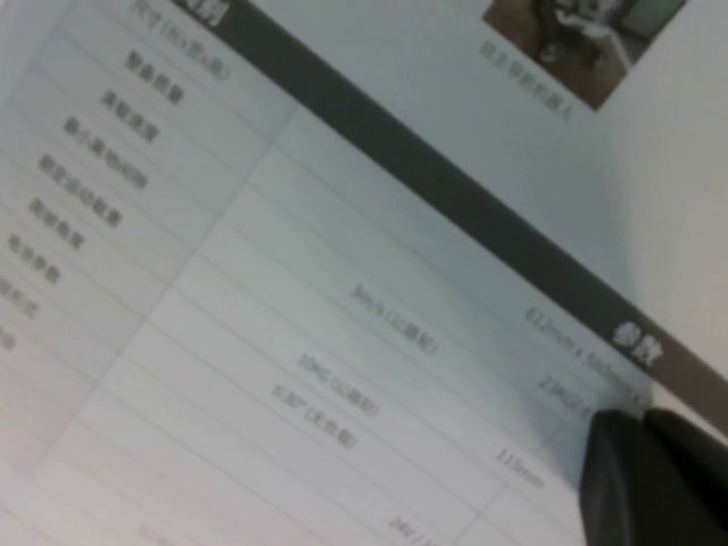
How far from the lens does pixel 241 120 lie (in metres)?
0.113

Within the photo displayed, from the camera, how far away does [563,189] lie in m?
0.112

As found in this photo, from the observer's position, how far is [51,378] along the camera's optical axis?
12.6cm

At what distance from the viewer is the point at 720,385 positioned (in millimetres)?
115

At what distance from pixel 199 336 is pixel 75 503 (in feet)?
0.139

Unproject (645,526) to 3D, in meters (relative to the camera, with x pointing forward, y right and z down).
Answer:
(0.086, 0.035, 0.029)

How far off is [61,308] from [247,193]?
0.040 metres

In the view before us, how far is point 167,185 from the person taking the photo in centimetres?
11.6

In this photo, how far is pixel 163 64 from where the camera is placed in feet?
0.369

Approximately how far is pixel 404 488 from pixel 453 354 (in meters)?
0.027

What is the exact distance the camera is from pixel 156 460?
12.7cm

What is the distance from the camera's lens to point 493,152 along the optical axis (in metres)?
0.111

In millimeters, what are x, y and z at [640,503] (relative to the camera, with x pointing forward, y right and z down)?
(90, 36, 28)

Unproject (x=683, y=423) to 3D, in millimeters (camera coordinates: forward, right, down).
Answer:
(112, 52, 22)

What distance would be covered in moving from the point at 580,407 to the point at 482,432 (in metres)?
0.017

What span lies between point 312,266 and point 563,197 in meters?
0.043

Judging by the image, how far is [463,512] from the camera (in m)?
0.124

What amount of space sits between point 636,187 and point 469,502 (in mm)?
61
